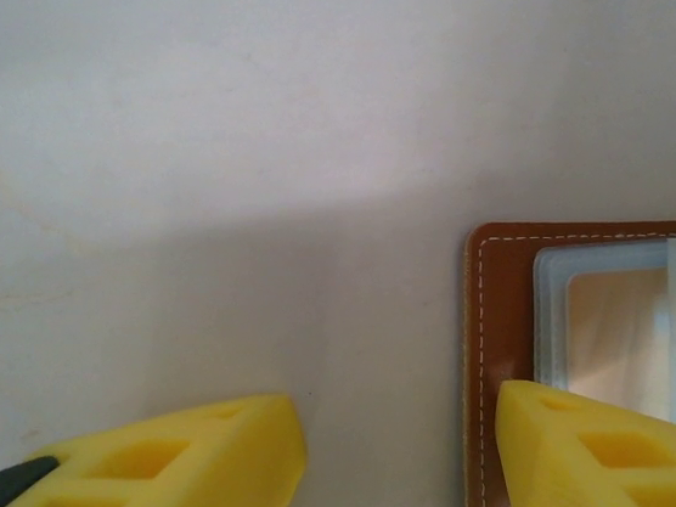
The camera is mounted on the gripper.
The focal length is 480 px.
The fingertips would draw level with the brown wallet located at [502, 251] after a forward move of 13 millimeters.
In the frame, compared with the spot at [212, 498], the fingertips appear higher.
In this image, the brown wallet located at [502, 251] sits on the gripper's right.
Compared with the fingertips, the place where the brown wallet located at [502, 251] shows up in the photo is higher.
